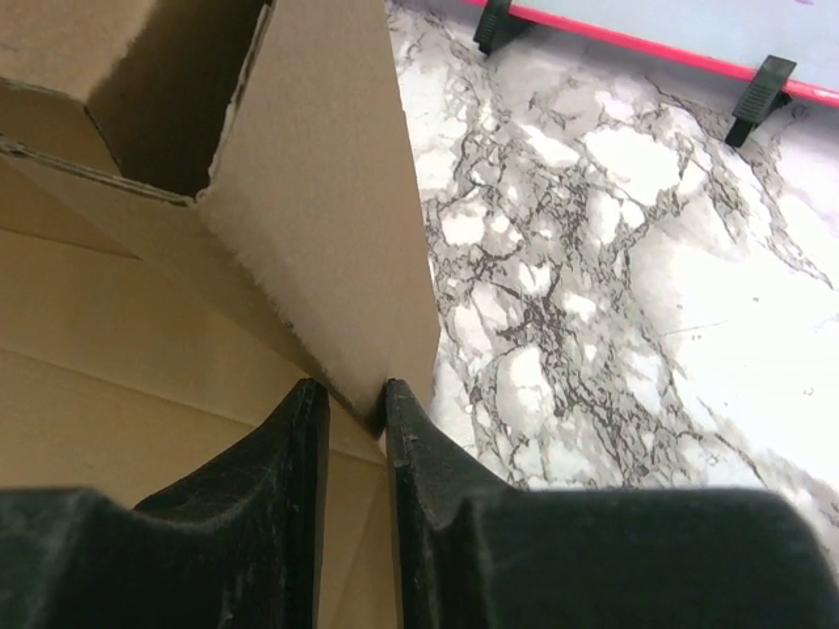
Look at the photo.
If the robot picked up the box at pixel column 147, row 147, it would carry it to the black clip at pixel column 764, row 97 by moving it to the right in the frame.
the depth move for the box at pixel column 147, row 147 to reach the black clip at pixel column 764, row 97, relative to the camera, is farther
